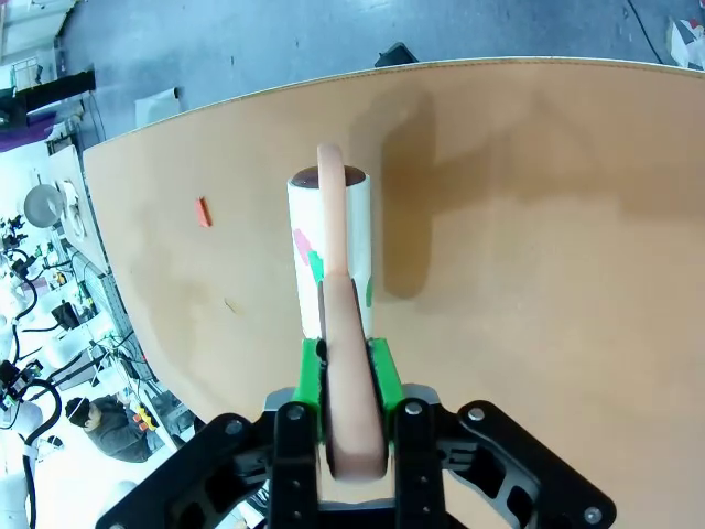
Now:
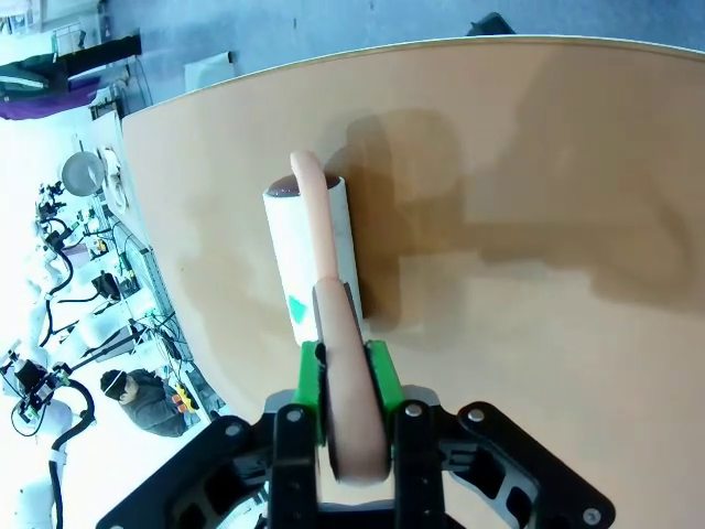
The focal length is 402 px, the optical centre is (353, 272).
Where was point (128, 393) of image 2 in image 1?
[92, 420]
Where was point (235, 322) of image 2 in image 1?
[172, 305]
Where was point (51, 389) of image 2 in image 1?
[25, 383]
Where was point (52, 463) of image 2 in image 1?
[25, 457]
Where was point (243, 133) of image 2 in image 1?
[167, 157]
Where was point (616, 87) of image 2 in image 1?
[317, 104]
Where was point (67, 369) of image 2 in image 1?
[39, 366]
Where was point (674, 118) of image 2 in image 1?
[342, 112]
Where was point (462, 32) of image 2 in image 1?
[371, 63]
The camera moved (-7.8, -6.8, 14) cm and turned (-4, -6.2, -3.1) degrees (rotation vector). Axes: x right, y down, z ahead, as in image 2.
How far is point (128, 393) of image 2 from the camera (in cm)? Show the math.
Same point in image 1: (92, 420)
Lens distortion: too large to triangulate
Depth by eye: about 256.2 cm
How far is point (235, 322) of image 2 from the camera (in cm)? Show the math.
Same point in image 1: (172, 305)
Lens distortion: too large to triangulate
Depth by eye: about 49.2 cm
